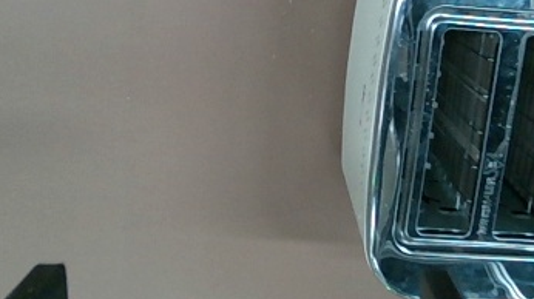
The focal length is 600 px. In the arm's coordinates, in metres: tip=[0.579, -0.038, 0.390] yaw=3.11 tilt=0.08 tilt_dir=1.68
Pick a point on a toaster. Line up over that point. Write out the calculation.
Toaster: at (494, 108)
Where the gripper would land: (266, 45)
Error right in the image ≈ 0.146 m
Error up in the image ≈ -0.012 m
Image right, in the arm's axes = (cos(yaw), sin(yaw)) = (cos(3.11), sin(3.11)) = (-1.000, 0.032)
Image up, in the arm's axes = (-sin(yaw), cos(yaw)) = (-0.032, -1.000)
Move = error right × image right + error up × image up = 0.146 × (-1.000, 0.032) + (-0.012) × (-0.032, -1.000) = (-0.146, 0.017) m
New position = tip + move = (0.579, -0.038) + (-0.146, 0.017) = (0.433, -0.021) m
Length of the move = √((-0.146)² + 0.017²) = 0.147 m
Lined up before moving (within 0.02 m)? 0.147 ≥ 0.02, so no
